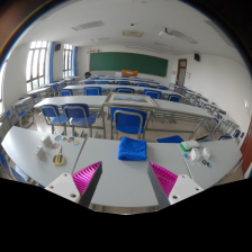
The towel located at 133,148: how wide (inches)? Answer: Around 5.9 in across.
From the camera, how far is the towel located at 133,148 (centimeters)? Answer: Estimated at 52.5 cm.
